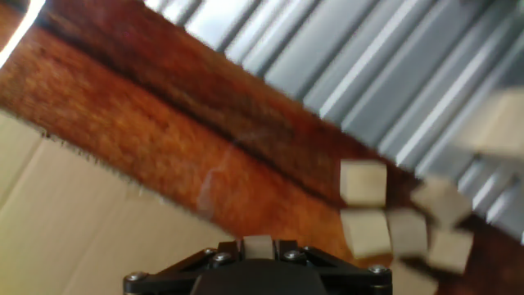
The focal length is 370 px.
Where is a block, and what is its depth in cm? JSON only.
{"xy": [363, 173], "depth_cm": 29.6}
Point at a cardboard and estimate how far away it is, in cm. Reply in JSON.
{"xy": [86, 233], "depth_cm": 31.5}
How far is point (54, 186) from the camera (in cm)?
31.2
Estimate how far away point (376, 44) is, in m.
0.320
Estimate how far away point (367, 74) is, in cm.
32.1
